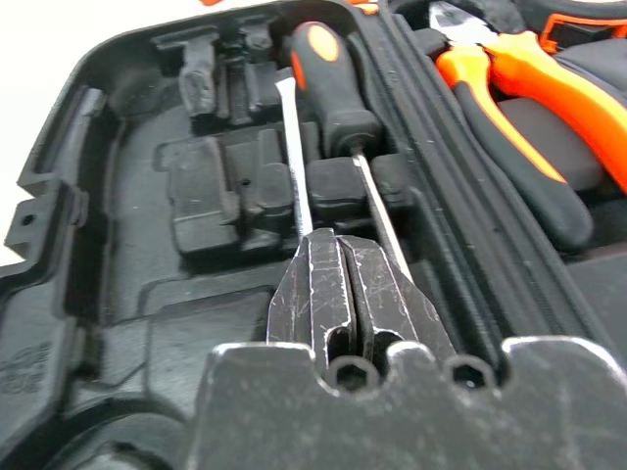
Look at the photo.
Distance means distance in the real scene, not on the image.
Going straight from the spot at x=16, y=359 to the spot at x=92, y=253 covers 4.2 centimeters.
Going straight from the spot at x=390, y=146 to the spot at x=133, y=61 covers 14.5 centimeters.
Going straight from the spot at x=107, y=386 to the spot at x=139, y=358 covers 1.0 centimeters.
